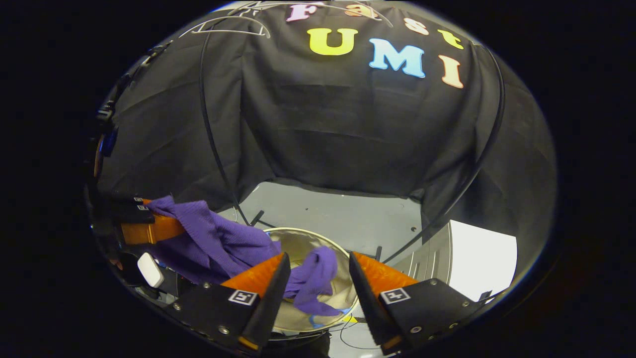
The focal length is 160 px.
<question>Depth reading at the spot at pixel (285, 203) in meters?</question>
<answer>About 1.137 meters</answer>
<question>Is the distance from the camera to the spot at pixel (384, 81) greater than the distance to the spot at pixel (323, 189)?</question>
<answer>No</answer>
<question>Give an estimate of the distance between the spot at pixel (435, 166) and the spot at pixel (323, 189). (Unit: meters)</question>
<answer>About 0.854 meters</answer>
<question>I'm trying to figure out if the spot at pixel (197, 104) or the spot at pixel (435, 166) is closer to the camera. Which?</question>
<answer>The spot at pixel (197, 104)</answer>
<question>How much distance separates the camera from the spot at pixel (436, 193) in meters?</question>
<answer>About 0.906 meters</answer>
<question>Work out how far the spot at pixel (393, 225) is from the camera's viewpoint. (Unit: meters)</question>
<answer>About 0.936 meters</answer>
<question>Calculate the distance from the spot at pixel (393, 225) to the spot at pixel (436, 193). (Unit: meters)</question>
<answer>About 0.412 meters</answer>
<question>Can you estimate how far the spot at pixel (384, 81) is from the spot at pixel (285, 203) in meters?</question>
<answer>About 1.118 meters</answer>
